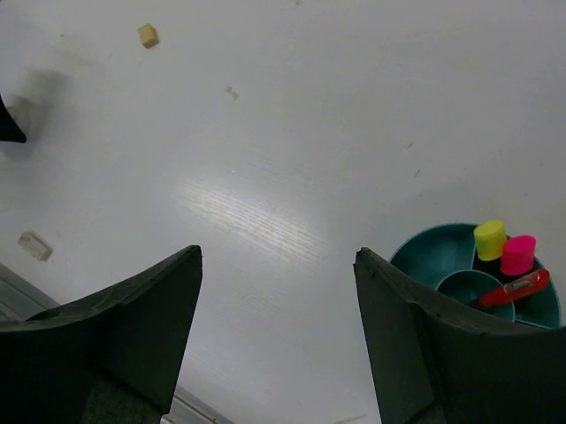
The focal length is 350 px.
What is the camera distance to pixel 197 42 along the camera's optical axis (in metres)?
0.54

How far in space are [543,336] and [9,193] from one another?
711mm

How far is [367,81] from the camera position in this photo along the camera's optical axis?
46.3 cm

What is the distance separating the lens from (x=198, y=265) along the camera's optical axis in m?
0.15

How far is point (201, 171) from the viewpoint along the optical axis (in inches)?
19.25

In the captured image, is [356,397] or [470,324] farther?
[356,397]

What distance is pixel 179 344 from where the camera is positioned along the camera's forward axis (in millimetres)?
121

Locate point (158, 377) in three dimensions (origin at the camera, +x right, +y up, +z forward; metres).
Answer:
(-0.039, -0.050, 0.103)

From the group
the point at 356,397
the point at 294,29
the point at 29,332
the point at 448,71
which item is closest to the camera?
the point at 29,332

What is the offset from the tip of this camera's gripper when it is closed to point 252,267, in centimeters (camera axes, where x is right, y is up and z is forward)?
(-4.3, -5.5, 29.6)

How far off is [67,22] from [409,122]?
0.61 meters

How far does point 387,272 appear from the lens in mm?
111

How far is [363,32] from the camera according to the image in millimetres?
479

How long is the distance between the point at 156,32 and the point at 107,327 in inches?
23.74

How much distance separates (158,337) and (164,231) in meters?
0.40

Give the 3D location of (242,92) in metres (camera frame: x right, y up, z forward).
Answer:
(-0.069, 0.170, 0.501)

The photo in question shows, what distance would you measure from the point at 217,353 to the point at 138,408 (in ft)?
1.21

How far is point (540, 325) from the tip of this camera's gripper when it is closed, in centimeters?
27.3

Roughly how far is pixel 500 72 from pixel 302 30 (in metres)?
0.27

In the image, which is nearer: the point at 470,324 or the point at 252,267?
the point at 470,324

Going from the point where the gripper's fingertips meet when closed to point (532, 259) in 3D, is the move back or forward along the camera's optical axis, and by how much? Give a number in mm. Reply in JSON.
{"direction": "forward", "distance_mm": 138}

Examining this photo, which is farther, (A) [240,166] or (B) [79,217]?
(B) [79,217]

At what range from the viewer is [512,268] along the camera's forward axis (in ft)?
0.96

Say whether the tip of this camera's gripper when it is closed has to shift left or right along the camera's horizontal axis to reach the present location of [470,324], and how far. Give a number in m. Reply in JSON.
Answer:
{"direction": "right", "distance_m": 0.042}

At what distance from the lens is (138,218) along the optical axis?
1.626 feet

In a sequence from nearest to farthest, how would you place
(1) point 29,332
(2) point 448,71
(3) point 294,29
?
(1) point 29,332 < (2) point 448,71 < (3) point 294,29

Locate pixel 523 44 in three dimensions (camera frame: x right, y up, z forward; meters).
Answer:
(0.291, 0.206, 0.429)
